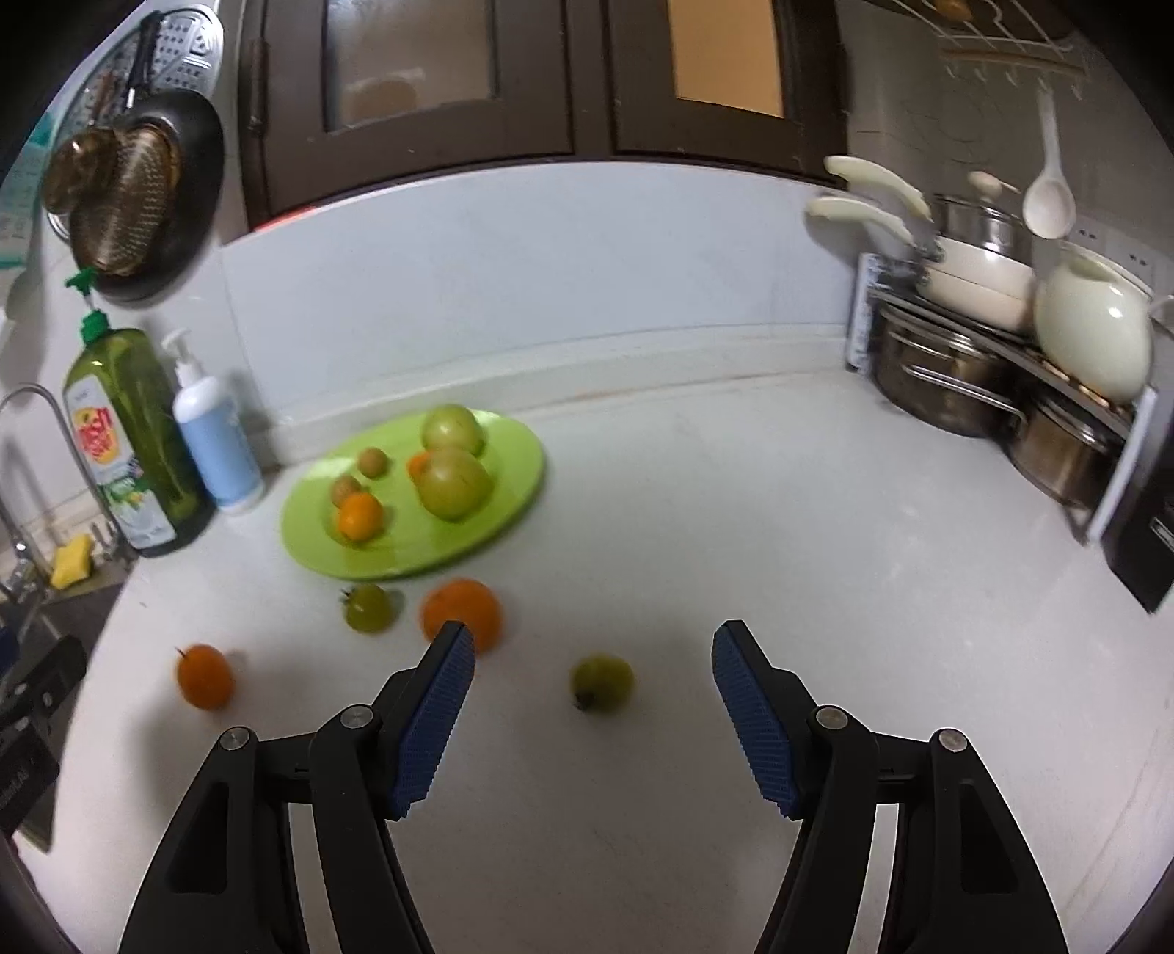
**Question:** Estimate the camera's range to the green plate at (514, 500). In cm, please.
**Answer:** Approx. 30cm

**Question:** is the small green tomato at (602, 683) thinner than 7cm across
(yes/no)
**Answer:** Yes

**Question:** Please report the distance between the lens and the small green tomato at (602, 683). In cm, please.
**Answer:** Approx. 19cm

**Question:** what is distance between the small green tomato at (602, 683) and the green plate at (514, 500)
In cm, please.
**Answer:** Approx. 15cm

